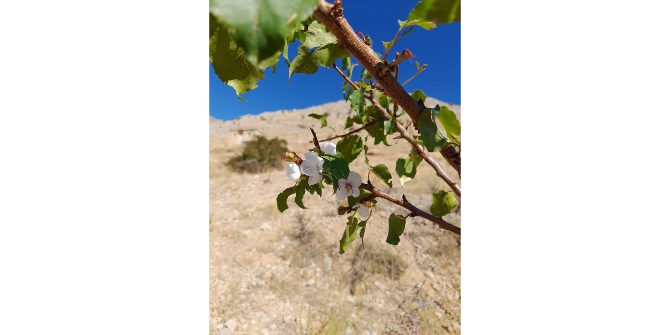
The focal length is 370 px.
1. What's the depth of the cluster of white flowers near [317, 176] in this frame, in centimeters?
34.7
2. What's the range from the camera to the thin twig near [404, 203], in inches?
16.4
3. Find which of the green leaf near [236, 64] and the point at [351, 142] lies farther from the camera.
point at [351, 142]
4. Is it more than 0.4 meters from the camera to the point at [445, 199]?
Yes.
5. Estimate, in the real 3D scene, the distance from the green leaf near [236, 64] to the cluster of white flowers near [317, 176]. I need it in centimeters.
12.7
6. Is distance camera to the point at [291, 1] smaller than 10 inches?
Yes.
